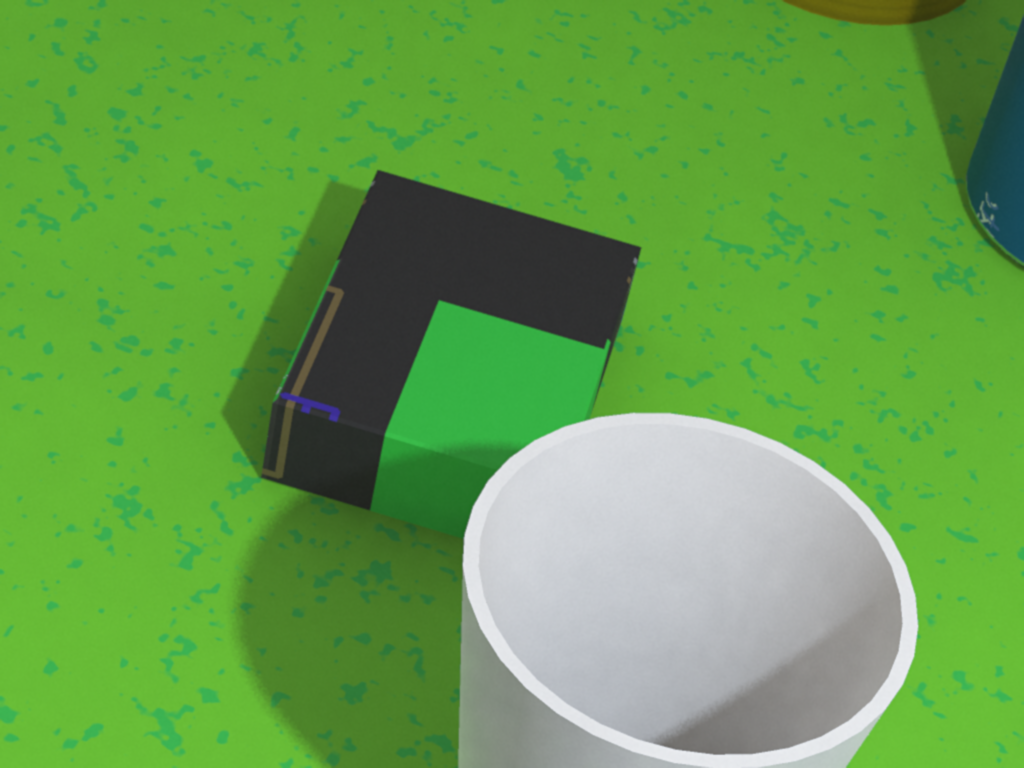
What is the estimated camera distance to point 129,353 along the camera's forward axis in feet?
2.322

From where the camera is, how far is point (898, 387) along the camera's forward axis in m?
0.745

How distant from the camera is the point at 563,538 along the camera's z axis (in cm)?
59.3

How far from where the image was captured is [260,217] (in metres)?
0.750

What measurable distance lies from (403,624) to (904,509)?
13.6cm

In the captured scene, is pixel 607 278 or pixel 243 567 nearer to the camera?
pixel 243 567

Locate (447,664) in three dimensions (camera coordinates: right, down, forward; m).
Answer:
(-0.015, 0.064, 0.655)

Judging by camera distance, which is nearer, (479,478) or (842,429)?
(479,478)

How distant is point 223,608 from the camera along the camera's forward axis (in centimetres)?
65.6

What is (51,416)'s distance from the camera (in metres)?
0.689

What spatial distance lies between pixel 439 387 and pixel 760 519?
113 millimetres

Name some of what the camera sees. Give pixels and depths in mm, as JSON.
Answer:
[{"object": "box", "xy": [444, 351], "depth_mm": 687}]

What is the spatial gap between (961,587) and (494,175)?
17.5 centimetres

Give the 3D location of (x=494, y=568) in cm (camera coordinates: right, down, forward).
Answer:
(-0.4, 3.7, 57.5)

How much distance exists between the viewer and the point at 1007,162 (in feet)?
2.535

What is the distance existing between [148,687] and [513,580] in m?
0.098

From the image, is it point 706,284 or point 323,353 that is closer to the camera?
point 323,353

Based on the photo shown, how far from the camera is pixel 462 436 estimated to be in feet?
2.191
